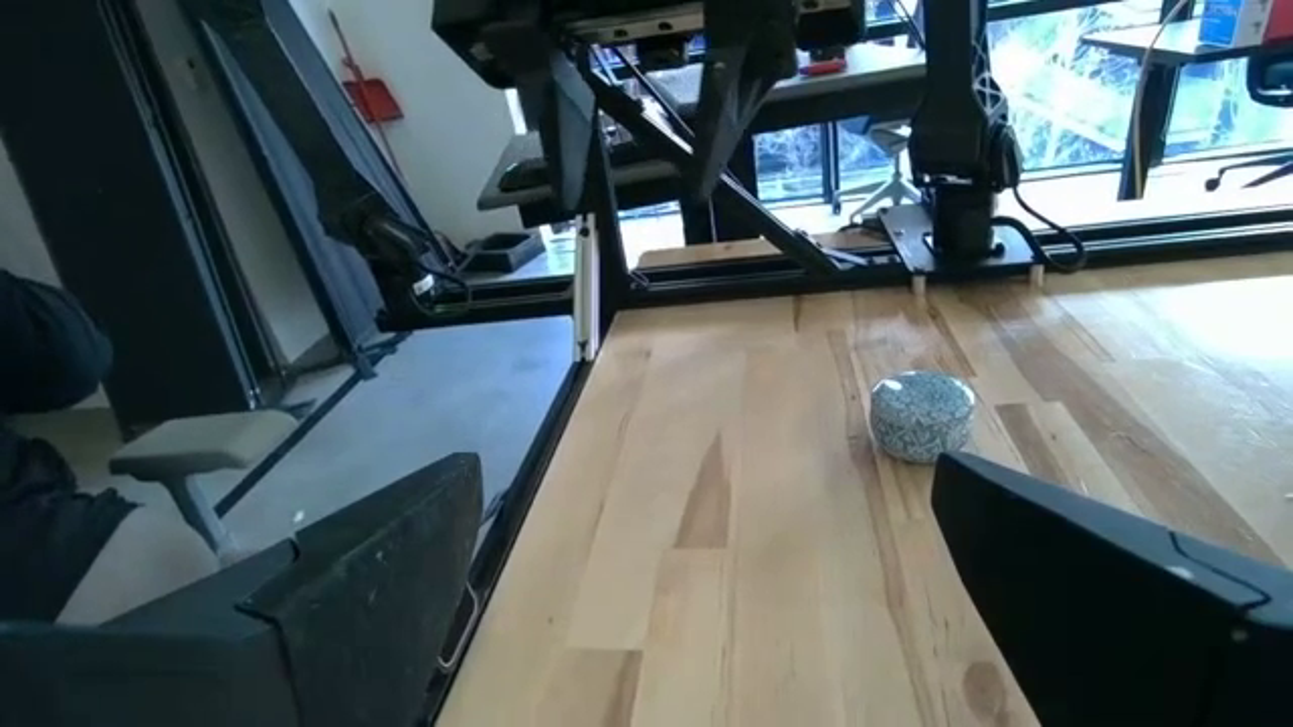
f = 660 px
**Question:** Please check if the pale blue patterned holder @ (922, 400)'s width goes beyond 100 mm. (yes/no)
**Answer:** No

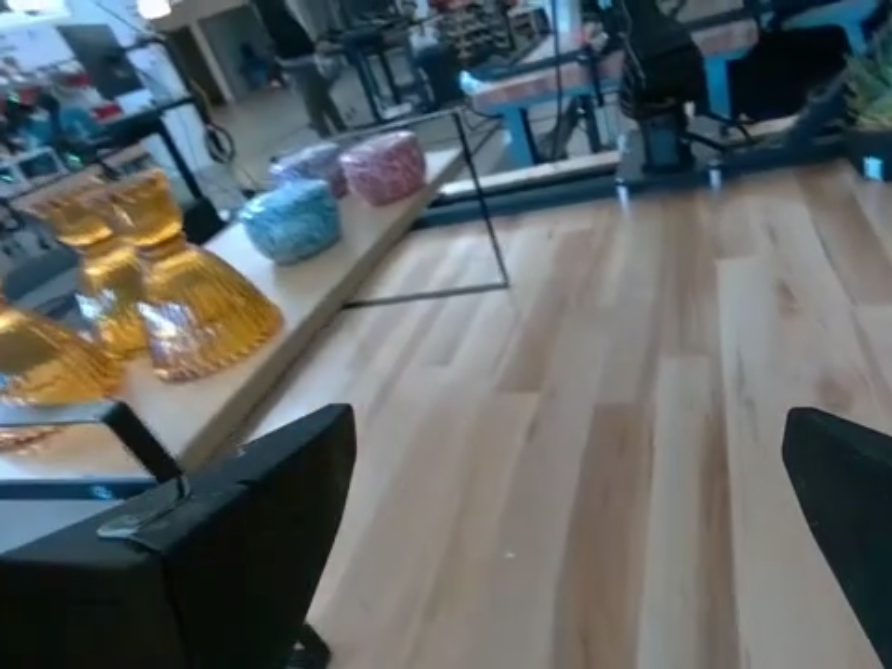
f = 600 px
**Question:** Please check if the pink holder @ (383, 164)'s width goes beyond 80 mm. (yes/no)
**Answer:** No

